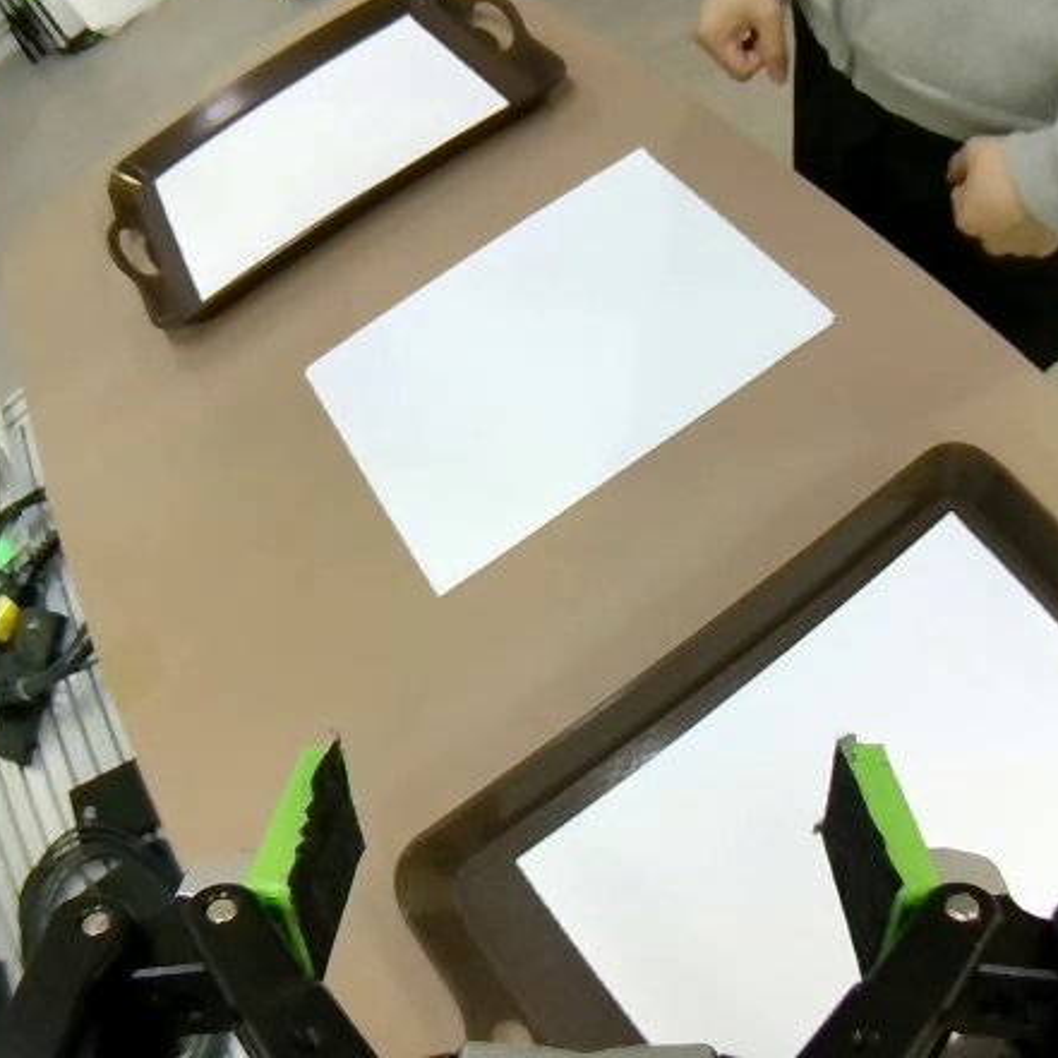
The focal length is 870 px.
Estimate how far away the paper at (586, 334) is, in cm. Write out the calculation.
Real size: about 29.6 cm
Endpoints: (371, 484), (735, 231)
Size in the image = sqrt((735 - 371)^2 + (484 - 231)^2) = 443 px
Distance = focal length * real size / size in the image = 870 * 29.6 / 443 = 58.1 cm
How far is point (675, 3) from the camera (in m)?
2.06
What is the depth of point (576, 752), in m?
0.42
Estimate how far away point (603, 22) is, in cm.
207.7
